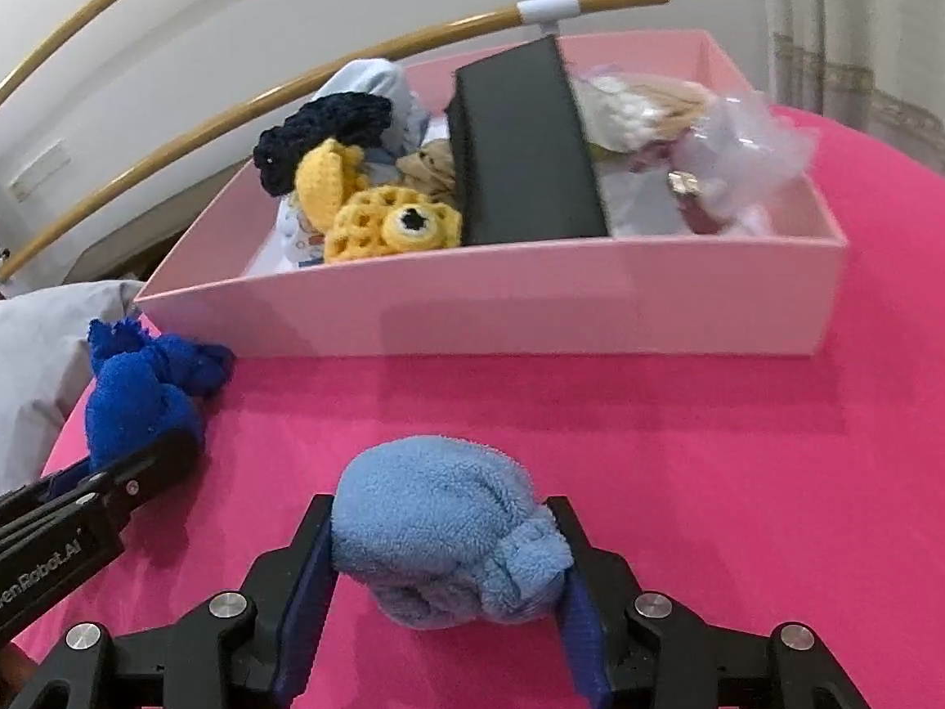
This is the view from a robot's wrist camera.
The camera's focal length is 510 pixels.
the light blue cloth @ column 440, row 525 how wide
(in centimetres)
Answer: It's about 4.5 cm across.
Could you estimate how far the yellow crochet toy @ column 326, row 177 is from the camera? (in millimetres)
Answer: Around 188 mm.
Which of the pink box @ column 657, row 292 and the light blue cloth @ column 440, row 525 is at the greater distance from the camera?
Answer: The pink box, I'd say.
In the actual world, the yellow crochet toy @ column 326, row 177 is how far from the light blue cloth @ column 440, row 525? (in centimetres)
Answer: About 15.2 cm, straight-line.
